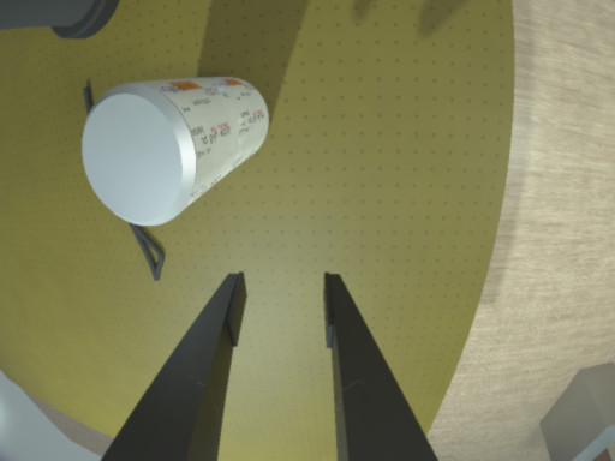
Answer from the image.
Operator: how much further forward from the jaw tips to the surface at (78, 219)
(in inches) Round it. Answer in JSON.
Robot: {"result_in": 6}
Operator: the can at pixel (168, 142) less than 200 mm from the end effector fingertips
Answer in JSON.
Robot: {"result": true}
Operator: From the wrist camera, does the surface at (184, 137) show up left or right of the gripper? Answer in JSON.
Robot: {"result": "left"}
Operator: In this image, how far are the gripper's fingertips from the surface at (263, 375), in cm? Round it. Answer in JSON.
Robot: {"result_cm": 27}
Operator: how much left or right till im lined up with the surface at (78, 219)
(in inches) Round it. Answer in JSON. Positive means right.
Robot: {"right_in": -10}
